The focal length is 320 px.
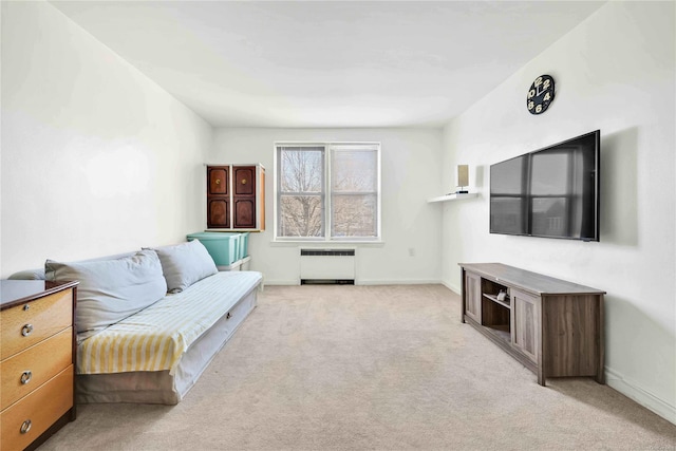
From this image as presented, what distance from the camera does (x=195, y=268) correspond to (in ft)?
10.9

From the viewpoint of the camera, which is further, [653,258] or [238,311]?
[238,311]

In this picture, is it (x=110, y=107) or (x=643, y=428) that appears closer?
(x=643, y=428)

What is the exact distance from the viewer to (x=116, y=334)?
1.91 m

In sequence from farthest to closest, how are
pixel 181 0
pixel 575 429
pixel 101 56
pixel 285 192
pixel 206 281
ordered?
1. pixel 285 192
2. pixel 206 281
3. pixel 101 56
4. pixel 181 0
5. pixel 575 429

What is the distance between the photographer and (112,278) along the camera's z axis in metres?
2.19

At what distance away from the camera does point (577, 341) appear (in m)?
2.15

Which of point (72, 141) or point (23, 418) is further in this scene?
point (72, 141)

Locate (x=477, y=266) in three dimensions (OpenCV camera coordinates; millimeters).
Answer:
(1417, 417, 3232)

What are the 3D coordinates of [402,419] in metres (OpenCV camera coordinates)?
(0.36, 1.08, 1.78)

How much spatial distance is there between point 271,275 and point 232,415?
3.43 m

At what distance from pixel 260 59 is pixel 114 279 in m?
2.16

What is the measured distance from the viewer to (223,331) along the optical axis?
2762 millimetres

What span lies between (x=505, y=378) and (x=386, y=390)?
87 cm

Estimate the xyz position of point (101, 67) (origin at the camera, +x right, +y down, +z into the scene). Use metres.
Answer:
(-1.96, -1.32, 2.65)

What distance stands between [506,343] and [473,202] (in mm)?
2052

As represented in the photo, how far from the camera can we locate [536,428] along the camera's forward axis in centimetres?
170

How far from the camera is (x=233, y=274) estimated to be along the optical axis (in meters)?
3.73

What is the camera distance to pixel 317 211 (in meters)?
5.33

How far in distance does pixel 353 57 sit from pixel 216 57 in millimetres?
1226

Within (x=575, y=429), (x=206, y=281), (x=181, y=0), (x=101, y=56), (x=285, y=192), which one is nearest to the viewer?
(x=575, y=429)

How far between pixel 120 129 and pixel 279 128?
2.56 m

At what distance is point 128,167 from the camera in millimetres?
3016
